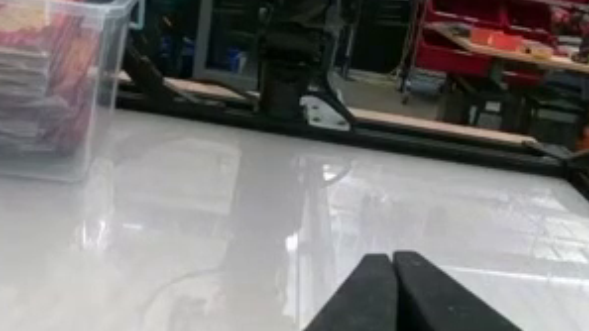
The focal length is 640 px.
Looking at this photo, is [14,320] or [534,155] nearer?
[14,320]

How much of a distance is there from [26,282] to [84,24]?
19.1 cm

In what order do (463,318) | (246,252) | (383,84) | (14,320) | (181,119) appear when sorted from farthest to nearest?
(383,84)
(181,119)
(246,252)
(14,320)
(463,318)

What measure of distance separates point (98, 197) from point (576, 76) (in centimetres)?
307.8

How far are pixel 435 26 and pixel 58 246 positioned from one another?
10.400ft

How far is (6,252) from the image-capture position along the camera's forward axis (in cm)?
42.6

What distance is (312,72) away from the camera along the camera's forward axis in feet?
2.433

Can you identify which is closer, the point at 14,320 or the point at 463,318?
the point at 463,318

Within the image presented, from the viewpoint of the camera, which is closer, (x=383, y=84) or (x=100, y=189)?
(x=100, y=189)

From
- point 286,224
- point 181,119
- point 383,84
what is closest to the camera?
point 286,224

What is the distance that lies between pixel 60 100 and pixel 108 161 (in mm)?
97

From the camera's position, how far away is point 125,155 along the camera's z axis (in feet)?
2.012

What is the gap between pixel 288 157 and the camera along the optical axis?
68.1 centimetres

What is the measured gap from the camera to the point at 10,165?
1.741ft

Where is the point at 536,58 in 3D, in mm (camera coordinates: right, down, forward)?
(1133, -500, 2937)

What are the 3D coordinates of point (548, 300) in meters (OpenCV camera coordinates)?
(0.196, 0.104, 0.484)

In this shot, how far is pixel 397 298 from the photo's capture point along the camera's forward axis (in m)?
0.086

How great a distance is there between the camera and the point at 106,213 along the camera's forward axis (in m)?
0.498

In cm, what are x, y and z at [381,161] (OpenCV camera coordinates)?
(9.9, -0.4, 71.7)

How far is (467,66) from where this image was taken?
11.398 feet

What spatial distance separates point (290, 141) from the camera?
0.730m

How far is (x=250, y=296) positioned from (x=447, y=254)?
0.187 metres

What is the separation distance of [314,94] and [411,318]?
0.694 meters
